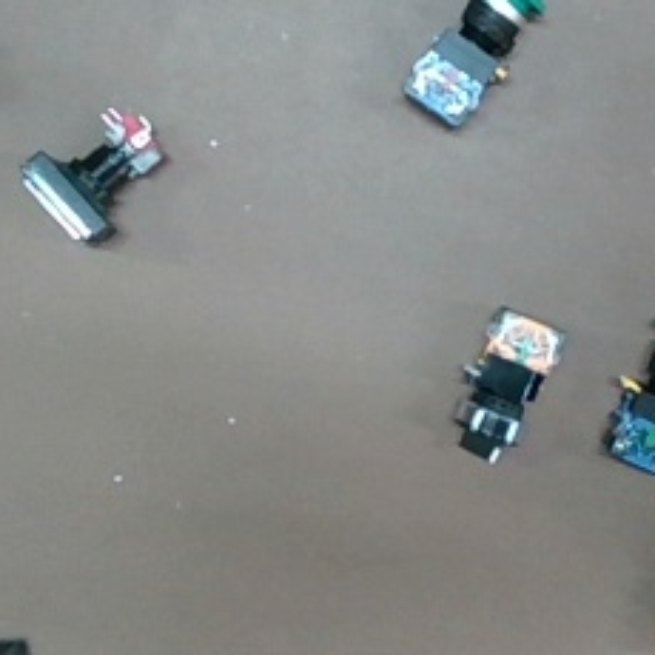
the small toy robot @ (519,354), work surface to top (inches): 0.9
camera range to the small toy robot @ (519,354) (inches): 22.2
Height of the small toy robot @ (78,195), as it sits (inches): 1.2
